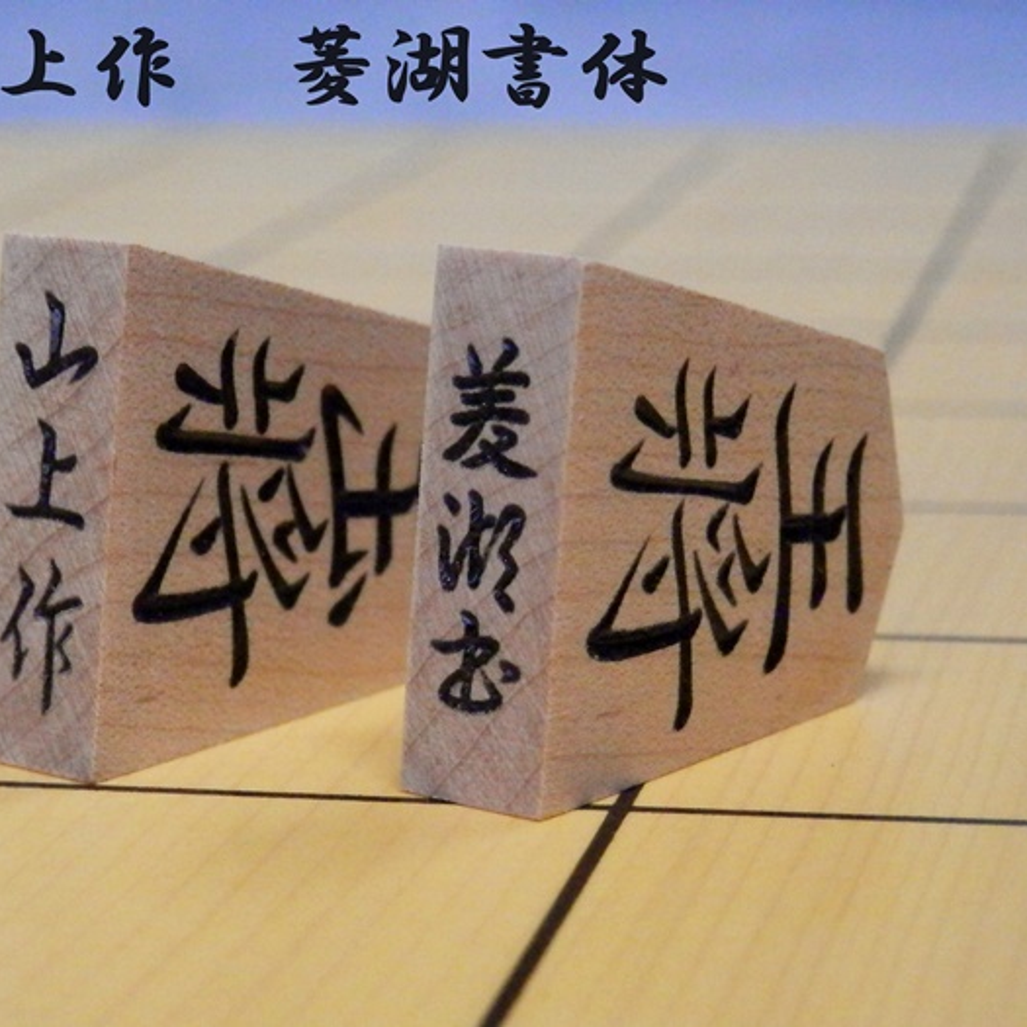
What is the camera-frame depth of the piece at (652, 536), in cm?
19.1
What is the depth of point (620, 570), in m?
0.186
